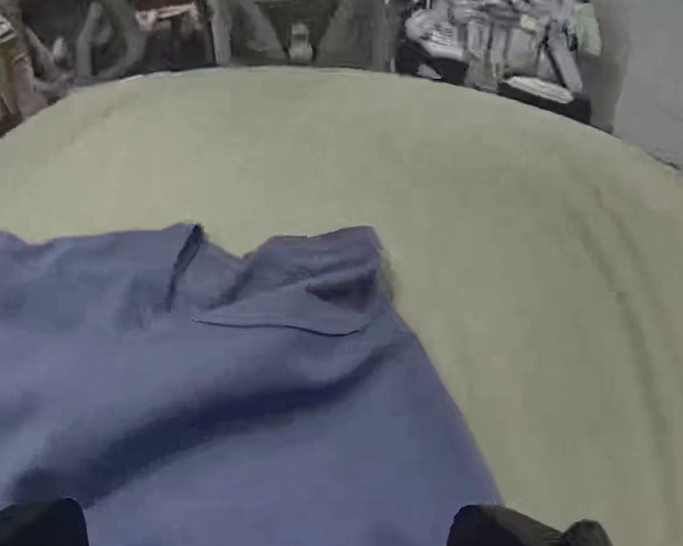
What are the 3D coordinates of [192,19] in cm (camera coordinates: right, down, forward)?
(-39.3, -78.7, 91.2)

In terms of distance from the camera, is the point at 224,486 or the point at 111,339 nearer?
the point at 224,486

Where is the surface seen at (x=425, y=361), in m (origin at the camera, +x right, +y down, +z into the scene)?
(0.042, 0.041, 0.175)

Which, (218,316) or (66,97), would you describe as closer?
(218,316)

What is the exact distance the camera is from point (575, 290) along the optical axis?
0.250m

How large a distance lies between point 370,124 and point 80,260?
1.236 feet

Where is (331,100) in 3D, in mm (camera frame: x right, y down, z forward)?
(-7, -262, 534)

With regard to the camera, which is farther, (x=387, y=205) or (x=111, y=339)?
(x=387, y=205)

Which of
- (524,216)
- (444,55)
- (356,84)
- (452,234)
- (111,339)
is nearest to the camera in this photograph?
(111,339)

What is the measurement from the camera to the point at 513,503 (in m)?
0.131

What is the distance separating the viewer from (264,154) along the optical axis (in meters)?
0.358

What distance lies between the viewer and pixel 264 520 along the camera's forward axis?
0.360ft

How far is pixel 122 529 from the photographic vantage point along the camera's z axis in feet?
0.315

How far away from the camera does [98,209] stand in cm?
27.0

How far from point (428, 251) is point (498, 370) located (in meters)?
0.099

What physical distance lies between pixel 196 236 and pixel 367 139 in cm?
25.6

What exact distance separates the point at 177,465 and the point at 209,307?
0.247ft

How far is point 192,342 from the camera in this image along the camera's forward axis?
0.475ft

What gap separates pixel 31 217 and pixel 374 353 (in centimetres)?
32.8

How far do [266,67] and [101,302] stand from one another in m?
0.749

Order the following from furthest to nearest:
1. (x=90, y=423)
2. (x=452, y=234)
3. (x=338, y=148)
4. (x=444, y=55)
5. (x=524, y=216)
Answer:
(x=444, y=55)
(x=338, y=148)
(x=524, y=216)
(x=452, y=234)
(x=90, y=423)

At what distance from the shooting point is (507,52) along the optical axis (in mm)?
2918

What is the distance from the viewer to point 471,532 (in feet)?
0.263
